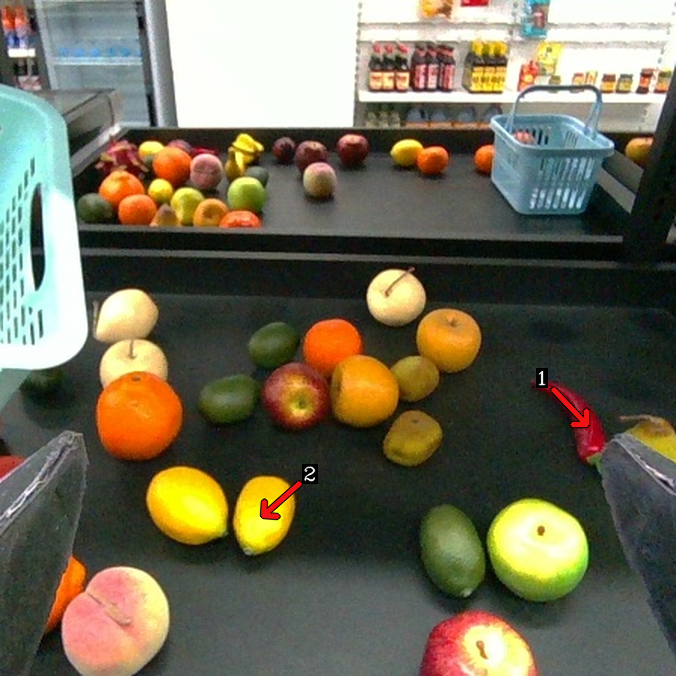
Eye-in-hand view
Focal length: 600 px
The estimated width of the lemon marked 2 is fifty-nine millimetres.
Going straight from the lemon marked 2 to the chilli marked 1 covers four hundred twelve millimetres.
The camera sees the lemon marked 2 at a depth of five hundred seventy-seven millimetres.
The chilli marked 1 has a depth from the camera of seven hundred nineteen millimetres.
